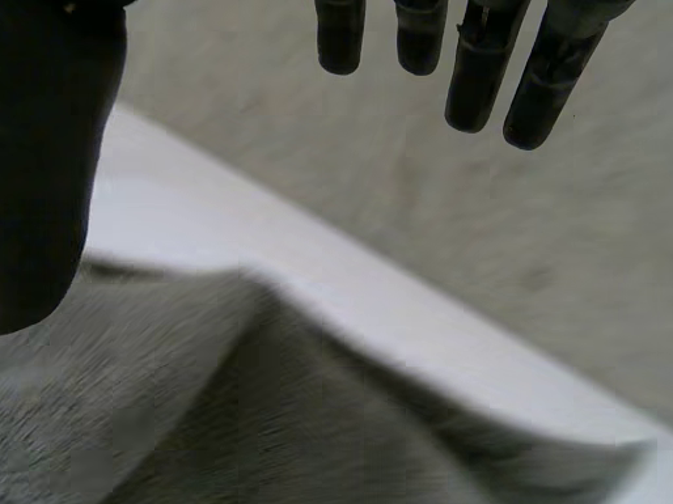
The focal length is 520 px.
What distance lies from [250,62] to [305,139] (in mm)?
134

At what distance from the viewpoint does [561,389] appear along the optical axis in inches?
20.94

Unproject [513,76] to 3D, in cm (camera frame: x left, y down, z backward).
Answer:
(-18.8, -18.6, -55.3)

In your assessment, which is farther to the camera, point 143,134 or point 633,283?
point 143,134

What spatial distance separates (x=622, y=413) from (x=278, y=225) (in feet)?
1.389

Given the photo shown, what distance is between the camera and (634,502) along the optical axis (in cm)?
42.3

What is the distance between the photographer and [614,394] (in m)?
0.559

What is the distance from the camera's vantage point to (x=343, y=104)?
25.41 inches

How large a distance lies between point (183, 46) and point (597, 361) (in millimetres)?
678

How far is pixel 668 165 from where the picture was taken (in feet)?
1.661

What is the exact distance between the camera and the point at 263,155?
710 millimetres

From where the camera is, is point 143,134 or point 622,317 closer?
point 622,317

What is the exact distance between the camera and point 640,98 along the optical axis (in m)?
0.508

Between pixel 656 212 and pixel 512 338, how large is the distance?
19.4 cm

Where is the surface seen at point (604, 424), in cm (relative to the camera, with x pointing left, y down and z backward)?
(-25.9, 16.7, -50.4)

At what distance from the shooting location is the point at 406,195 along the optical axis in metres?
0.628
